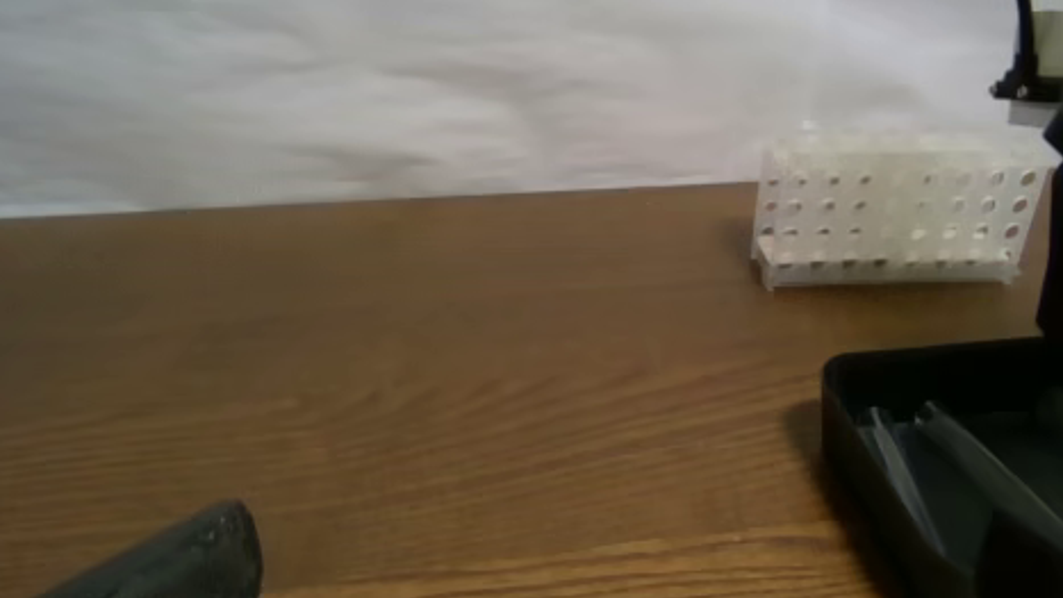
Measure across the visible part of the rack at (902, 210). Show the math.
True size ≈ 10.1 cm
Opposite edges: (900, 132), (904, 280)
Size in pixels = √((904 − 900)² + (280 − 132)²) = 148 px
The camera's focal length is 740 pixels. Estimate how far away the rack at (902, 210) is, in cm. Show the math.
Depth = focal length × true size ÷ size in pixels = 740 × 10.1 ÷ 148 = 50.5 cm
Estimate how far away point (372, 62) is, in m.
0.565
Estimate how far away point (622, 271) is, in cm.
51.9
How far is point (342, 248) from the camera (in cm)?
54.3
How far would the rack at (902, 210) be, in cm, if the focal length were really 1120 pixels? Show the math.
Depth = focal length × true size ÷ size in pixels = 1120 × 10.1 ÷ 148 = 76.4 cm
